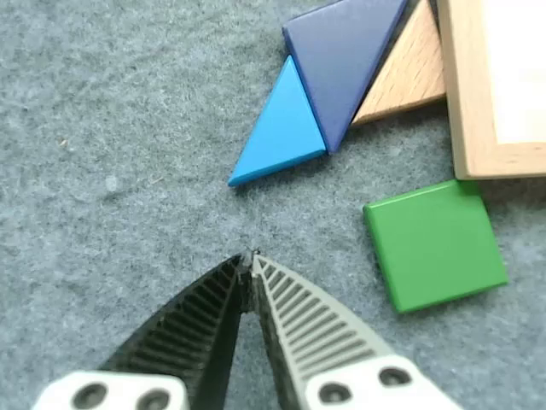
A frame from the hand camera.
Prompt: The green square at (435, 243) less wide than 20 millimetres?
Response: no

Prompt: How far is the green square at (435, 243) from where the picture was taken?
Response: The green square at (435, 243) appears at a camera distance of 118 millimetres.

